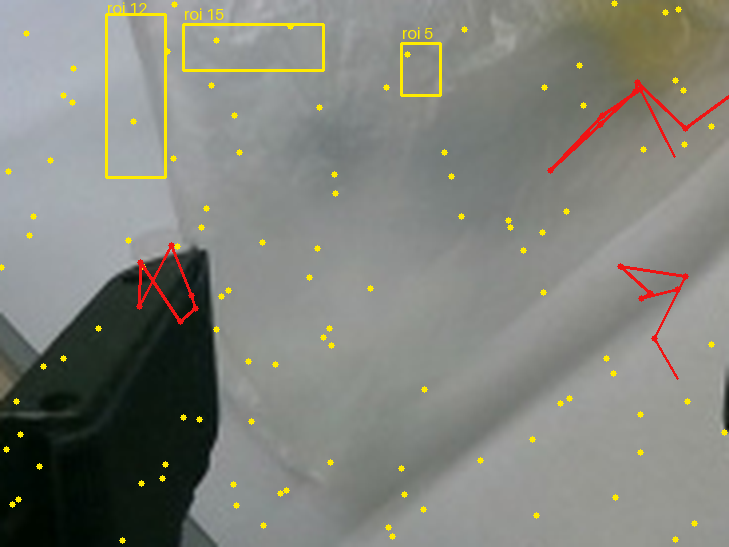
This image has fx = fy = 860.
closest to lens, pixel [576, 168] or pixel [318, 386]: pixel [318, 386]
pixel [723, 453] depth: 231 mm
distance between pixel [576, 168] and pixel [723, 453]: 108 mm
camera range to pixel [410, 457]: 235 mm
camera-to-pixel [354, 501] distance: 227 mm
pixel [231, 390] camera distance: 252 mm
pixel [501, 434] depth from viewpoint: 238 mm
